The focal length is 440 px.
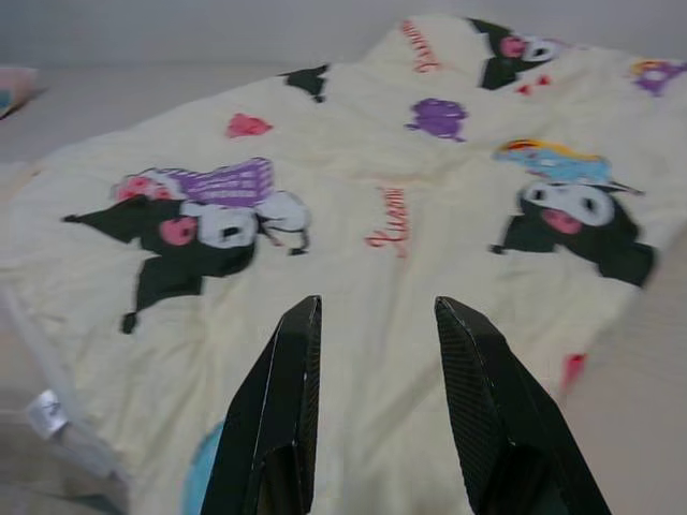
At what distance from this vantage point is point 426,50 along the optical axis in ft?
2.699

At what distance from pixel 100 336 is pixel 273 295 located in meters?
0.151

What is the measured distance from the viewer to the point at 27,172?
1.837 ft

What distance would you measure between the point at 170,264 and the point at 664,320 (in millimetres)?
489

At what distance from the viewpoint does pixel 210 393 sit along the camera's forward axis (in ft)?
1.175

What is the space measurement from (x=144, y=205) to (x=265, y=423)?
1.596ft

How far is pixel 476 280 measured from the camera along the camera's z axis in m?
0.446

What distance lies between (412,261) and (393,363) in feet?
0.415

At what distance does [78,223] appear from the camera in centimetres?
47.8

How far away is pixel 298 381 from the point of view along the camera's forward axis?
0.255ft

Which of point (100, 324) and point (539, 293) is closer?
point (100, 324)

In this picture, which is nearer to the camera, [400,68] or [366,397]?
[366,397]

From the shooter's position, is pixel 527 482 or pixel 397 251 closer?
pixel 527 482

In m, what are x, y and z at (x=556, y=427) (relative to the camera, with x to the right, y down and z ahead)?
(0.033, 0.027, 0.070)

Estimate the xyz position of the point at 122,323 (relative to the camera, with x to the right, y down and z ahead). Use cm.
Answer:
(-19.2, 6.0, 38.4)

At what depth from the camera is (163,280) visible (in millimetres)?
416

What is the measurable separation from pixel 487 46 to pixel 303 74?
0.339m

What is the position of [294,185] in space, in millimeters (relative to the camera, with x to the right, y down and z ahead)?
(-62, -86, 551)

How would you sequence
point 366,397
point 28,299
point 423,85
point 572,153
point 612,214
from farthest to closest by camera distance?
point 423,85 → point 572,153 → point 612,214 → point 28,299 → point 366,397

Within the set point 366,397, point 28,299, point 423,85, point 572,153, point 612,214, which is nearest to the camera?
point 366,397

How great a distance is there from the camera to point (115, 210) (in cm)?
49.4

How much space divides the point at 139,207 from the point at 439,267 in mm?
337

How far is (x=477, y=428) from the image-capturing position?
8.0 centimetres
